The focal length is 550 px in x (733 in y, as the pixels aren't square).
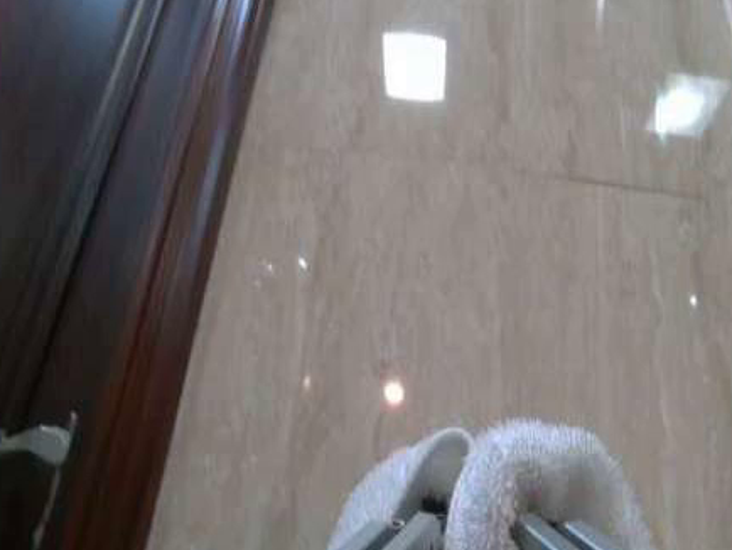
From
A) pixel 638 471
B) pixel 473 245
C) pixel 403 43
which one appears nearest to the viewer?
pixel 638 471

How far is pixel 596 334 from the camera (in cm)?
43.8

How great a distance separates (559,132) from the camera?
526 mm

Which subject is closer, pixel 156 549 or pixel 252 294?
pixel 156 549

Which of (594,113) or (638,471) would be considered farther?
(594,113)

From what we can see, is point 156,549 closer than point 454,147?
Yes

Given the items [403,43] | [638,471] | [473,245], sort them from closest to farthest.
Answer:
[638,471] → [473,245] → [403,43]

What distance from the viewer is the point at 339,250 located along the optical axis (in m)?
0.495

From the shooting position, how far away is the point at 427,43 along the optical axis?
58.7cm

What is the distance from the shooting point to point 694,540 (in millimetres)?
368

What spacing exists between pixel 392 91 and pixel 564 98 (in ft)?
0.570

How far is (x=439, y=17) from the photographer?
1.973 ft

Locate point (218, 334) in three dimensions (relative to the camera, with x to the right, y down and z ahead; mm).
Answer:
(-122, 38, 475)

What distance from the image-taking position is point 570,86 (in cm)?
54.7

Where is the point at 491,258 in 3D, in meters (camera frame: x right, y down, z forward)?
(0.110, -0.011, 0.475)

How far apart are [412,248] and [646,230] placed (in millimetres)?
214

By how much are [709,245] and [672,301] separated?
0.201 ft

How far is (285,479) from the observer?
417mm

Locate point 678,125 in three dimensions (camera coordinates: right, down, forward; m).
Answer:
(0.309, -0.112, 0.517)

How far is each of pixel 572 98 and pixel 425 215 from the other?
0.604 ft

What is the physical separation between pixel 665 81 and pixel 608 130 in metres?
0.084

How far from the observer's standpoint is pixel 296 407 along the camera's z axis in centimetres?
44.0

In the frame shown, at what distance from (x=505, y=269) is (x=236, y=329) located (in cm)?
23.1
